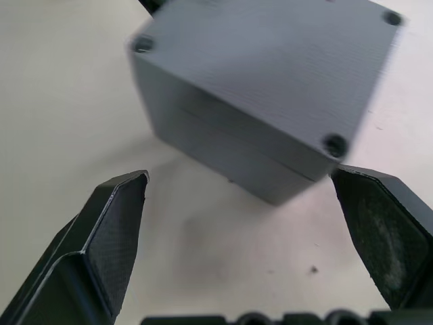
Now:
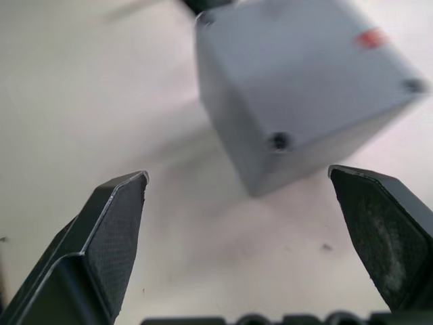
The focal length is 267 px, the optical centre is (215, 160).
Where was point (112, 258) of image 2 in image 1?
on the gripper
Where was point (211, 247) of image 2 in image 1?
[193, 268]
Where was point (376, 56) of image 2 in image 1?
moved
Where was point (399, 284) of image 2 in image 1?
on the gripper
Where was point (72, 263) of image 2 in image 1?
on the gripper
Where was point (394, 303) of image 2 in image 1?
on the gripper
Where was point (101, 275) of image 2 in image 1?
on the gripper
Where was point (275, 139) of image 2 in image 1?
moved
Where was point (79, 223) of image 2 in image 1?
on the gripper
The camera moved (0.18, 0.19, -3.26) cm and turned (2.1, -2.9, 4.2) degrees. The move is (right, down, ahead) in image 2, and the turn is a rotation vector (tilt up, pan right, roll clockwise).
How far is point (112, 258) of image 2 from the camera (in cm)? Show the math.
In image 1: it moves with the camera, so can't triangulate
Depth ≈ 7.0 cm
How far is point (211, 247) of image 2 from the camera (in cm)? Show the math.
In image 1: (193, 268)
Lens distortion: small
Corrected for the turn = (193, 268) rotated by (-2.1, 2.9, -4.2) degrees = (215, 280)
Shift in y = 280 − 247 = 33 px
Pixels from centre = 280 − 160 = 120 px
Depth = (focal length × move down − pixels from centre × move ahead) ÷ shift = (267 × 0.19 − 120 × (-3.26)) ÷ 33 = (50.73 − (-391.2)) ÷ 33 = 441.93 ÷ 33 = 13.4 cm
